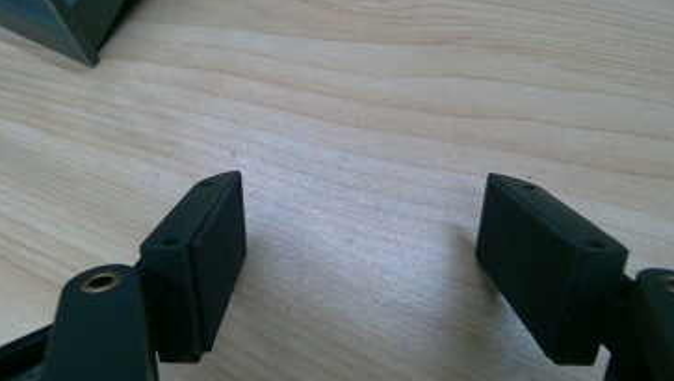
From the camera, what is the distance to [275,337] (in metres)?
0.097

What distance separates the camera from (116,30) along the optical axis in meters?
0.145

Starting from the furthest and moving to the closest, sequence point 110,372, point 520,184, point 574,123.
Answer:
point 574,123 > point 520,184 > point 110,372

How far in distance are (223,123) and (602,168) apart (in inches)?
4.59

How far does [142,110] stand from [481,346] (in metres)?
0.120

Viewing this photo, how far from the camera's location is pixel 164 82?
0.439 feet

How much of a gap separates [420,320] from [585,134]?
8.1 cm

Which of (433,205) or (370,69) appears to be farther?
(370,69)

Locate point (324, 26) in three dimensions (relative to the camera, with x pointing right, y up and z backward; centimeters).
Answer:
(-0.5, 6.0, -14.8)

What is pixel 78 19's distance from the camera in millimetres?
126

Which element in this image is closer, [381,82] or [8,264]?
[8,264]

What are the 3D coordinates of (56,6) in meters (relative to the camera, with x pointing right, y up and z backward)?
(-0.084, 0.055, -0.117)

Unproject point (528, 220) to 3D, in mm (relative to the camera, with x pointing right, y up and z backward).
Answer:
(36, -6, -76)

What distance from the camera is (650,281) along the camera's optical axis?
0.062 metres

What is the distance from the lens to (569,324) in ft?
0.220

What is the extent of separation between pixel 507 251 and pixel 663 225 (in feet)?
0.212

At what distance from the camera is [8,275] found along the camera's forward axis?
10.2 centimetres

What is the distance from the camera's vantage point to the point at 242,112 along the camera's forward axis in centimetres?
12.8

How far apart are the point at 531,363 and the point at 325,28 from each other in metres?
0.124

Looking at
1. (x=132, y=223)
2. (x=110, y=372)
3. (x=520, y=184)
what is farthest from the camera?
(x=132, y=223)

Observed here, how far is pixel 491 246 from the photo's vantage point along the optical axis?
0.089 m

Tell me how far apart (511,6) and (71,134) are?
6.41 inches

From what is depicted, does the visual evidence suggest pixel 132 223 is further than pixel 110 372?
Yes
